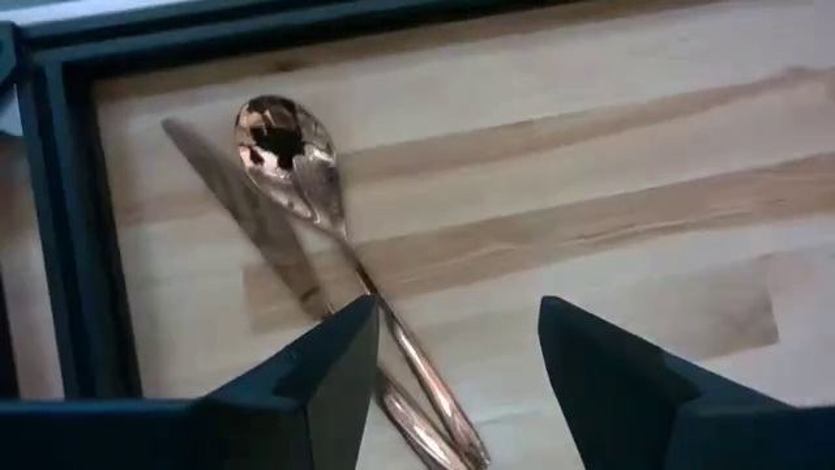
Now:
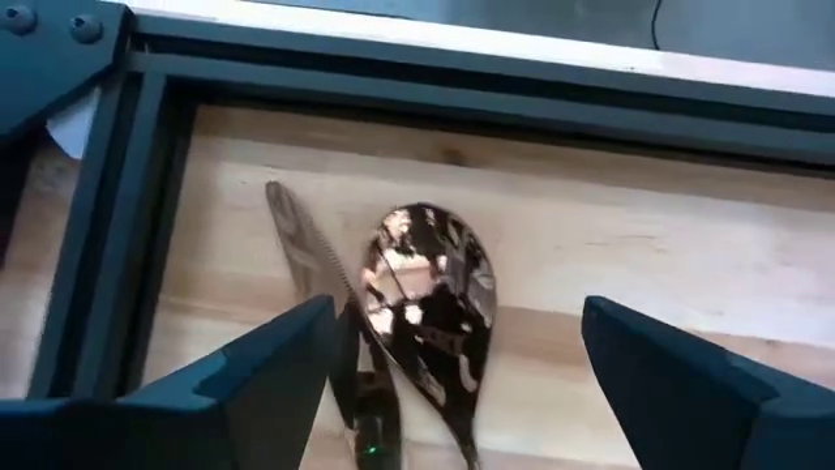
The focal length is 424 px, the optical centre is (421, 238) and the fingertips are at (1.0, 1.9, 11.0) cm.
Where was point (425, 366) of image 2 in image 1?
[298, 198]
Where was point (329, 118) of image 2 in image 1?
[188, 65]
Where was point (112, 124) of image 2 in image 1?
[35, 111]
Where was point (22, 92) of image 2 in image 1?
out of view
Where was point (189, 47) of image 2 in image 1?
[70, 39]
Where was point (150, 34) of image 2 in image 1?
[37, 37]
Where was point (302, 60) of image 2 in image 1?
[157, 25]
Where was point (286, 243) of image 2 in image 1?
[190, 158]
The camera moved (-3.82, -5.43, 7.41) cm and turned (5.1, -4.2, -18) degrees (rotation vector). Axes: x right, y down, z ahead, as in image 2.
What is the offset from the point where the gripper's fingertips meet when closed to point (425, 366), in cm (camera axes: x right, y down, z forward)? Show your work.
Same point in image 1: (298, 198)
Lens distortion: small
Corrected for the turn = (298, 198) rotated by (-5.1, 4.2, 18) degrees = (343, 205)
Shift in y = 205 - 366 = -161 px
Pixels from centre = 205 - 238 = -33 px
Depth = (focal length * move down - pixels from centre * move ahead) / shift = (424 * (-5.43) - (-33) * 7.41) / (-161) = (-2302.32 - (-244.53)) / (-161) = -2057.79 / (-161) = 12.8 cm
Right of the camera = (x - centre x) * depth / focal length = (425 - 421) * 12.8 / 424 = 0.1 cm
Down from the camera = (y - centre y) * depth / focal length = (366 - 238) * 12.8 / 424 = 3.9 cm
Offset = (right, down, depth) - fingertips = (0.1, 3.9, 12.8) - (1.0, 1.9, 11.0) = (-0.9, 2.0, 1.8) cm
Would the fingertips close on that exact spot? no
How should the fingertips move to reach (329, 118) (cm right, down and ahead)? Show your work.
Same point in image 1: (188, 65)
Lens distortion: small
Corrected for the turn = (188, 65) rotated by (-5.1, 4.2, 18) degrees = (288, 58)
Shift in y = 58 - 118 = -60 px
Pixels from centre = 58 - 238 = -180 px
Depth = (focal length * move down - pixels from centre * move ahead) / shift = (424 * (-5.43) - (-180) * 7.41) / (-60) = (-2302.32 - (-1333.8)) / (-60) = -968.52 / (-60) = 16.1 cm
Right of the camera = (x - centre x) * depth / focal length = (329 - 421) * 16.1 / 424 = -3.5 cm
Down from the camera = (y - centre y) * depth / focal length = (118 - 238) * 16.1 / 424 = -4.6 cm
Offset = (right, down, depth) - fingertips = (-3.5, -4.6, 16.1) - (1.0, 1.9, 11.0) = (-4.5, -6.5, 5.1) cm
Would the fingertips close on that exact spot? no
